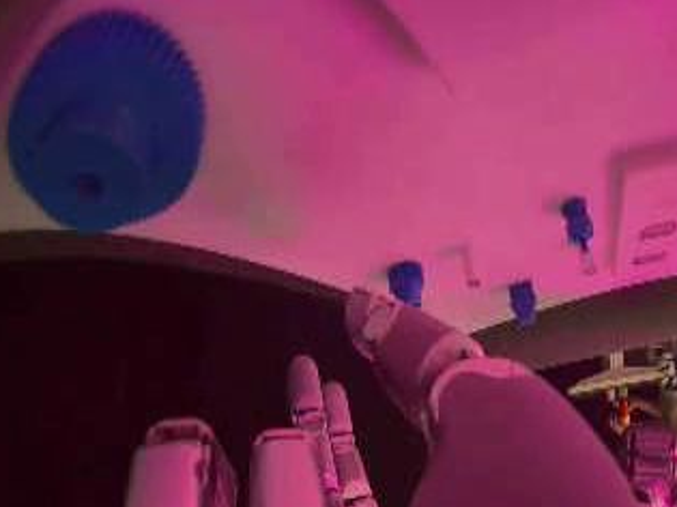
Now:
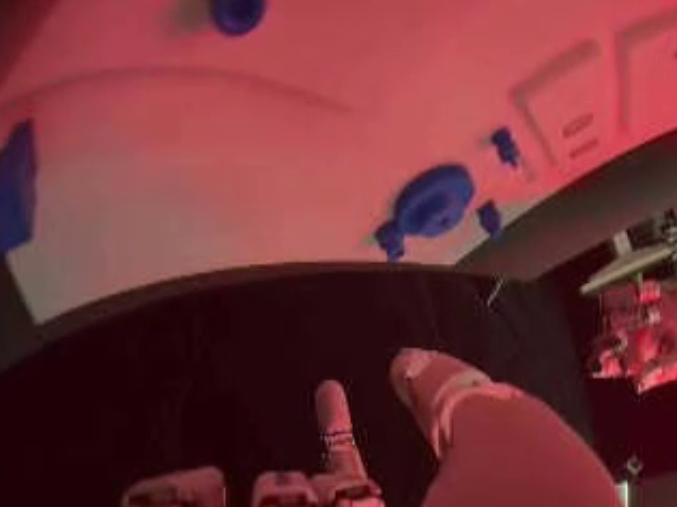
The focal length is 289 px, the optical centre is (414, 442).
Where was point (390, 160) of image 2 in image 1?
[439, 176]
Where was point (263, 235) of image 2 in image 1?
[241, 217]
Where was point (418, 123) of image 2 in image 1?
[493, 139]
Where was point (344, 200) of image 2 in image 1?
[363, 210]
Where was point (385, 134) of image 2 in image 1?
[446, 133]
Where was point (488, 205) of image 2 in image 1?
[526, 284]
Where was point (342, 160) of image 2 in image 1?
[375, 145]
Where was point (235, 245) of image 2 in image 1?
[200, 218]
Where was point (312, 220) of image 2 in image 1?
[313, 221]
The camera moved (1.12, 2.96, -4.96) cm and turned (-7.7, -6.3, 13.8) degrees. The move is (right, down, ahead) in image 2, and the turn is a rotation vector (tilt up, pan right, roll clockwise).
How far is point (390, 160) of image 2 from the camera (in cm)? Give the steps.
Match in image 1: (439, 176)
Lens distortion: too large to triangulate
Estimated depth ≈ 13.3 cm
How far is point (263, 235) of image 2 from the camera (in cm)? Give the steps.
Match in image 1: (241, 217)
Lens distortion: too large to triangulate
Estimated depth ≈ 14.1 cm
